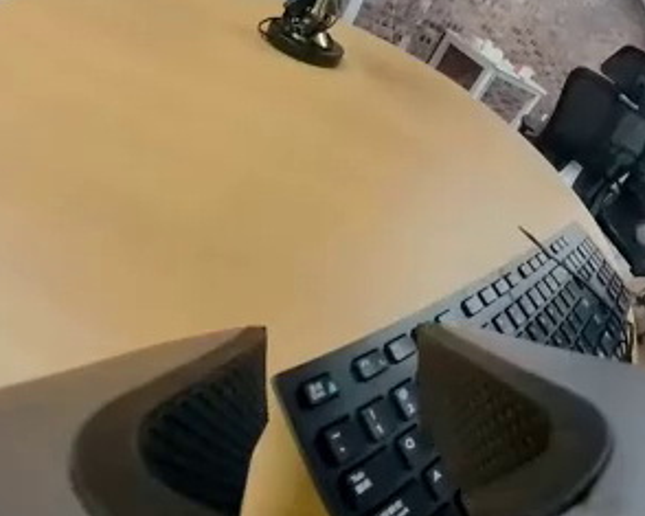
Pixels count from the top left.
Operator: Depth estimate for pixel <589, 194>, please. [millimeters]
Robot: 1285 millimeters.
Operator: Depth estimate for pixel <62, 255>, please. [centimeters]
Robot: 15 centimeters.
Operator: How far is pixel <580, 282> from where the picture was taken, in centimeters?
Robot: 29 centimeters.
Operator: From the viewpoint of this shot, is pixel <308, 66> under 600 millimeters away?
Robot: Yes.
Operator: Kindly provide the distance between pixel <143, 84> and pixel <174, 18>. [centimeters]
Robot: 21 centimeters.
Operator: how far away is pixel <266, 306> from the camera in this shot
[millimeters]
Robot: 184 millimeters.
